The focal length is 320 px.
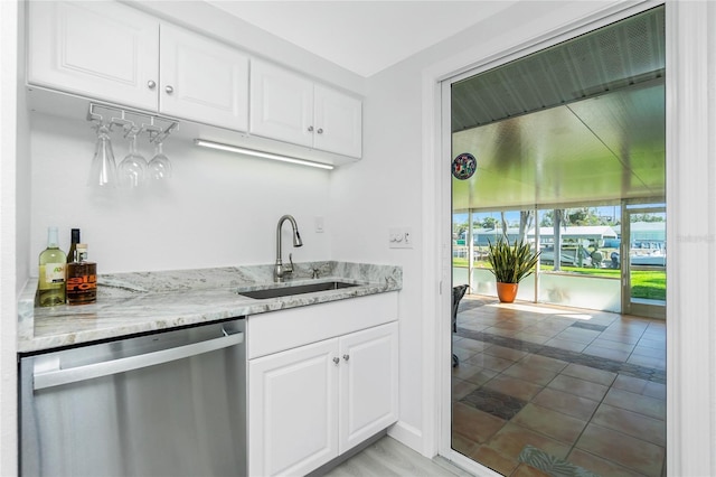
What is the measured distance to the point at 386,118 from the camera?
211cm

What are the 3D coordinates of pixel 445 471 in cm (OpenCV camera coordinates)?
(46, 123, 171)

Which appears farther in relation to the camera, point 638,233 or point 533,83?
point 533,83

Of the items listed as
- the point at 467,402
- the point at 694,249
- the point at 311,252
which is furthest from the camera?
the point at 311,252

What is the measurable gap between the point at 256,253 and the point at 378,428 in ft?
4.20

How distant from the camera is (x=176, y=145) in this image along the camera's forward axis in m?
1.80

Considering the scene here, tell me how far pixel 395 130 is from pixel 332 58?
2.04 feet

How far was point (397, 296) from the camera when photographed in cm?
202

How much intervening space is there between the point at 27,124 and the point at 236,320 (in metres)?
1.12

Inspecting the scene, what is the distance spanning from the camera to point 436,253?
1.86m

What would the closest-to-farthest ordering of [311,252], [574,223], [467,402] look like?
[574,223] < [467,402] < [311,252]

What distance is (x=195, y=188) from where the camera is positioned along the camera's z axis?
1.86m

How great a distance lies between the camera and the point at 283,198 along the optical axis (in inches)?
89.3

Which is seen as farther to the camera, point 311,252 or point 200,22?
point 311,252

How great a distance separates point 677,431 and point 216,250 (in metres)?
2.22

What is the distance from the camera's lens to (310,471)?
5.06 ft

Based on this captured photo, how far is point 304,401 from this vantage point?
1.53m

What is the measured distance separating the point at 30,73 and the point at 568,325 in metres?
2.40

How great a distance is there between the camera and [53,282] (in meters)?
1.29

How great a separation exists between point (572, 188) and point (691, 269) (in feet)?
1.65

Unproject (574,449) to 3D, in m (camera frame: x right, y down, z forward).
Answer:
(1.06, 1.04, 1.59)

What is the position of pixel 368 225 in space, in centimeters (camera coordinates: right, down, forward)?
(7, -9, 223)
